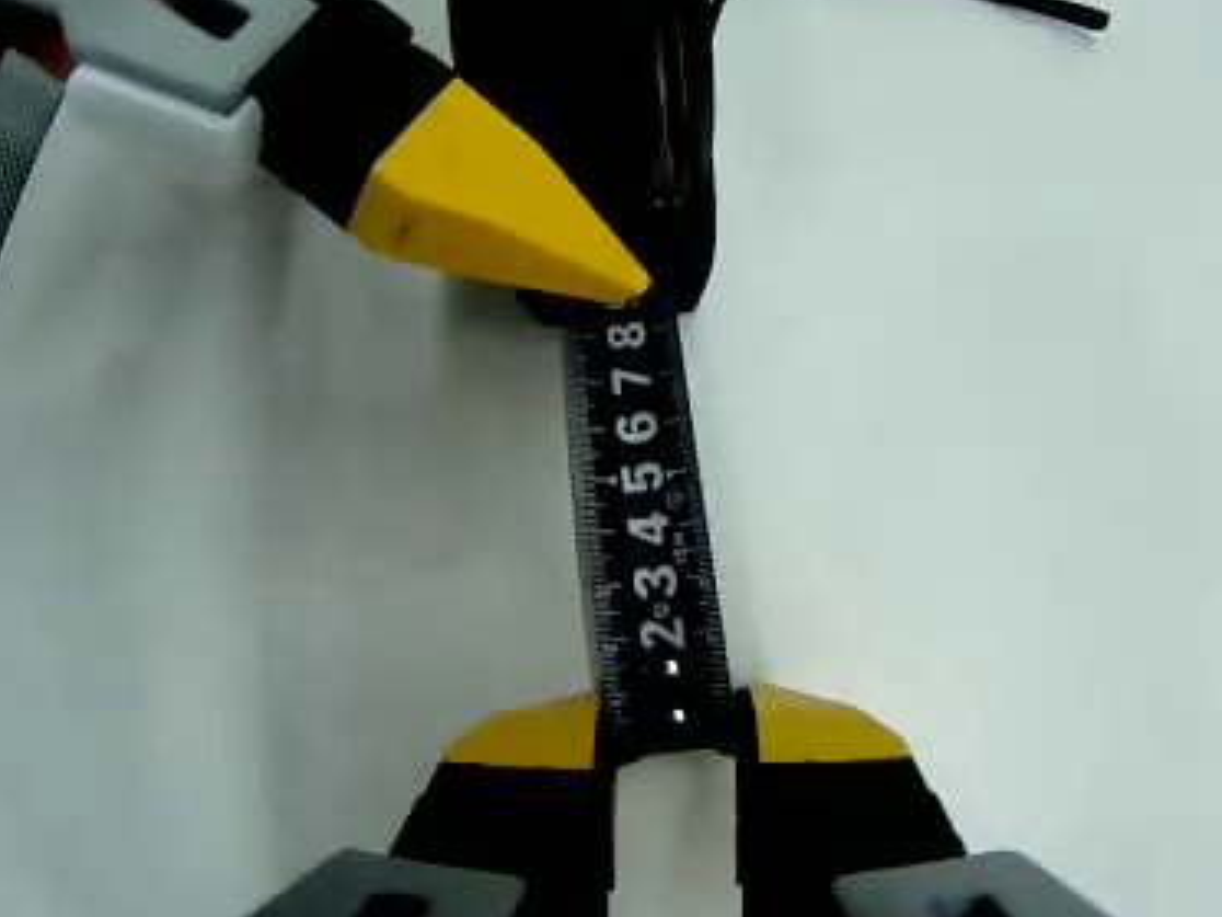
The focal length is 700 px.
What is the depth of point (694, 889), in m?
0.110
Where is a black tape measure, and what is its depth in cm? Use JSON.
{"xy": [648, 573], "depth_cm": 12.2}
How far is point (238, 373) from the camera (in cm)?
15.6
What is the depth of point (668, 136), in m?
0.111
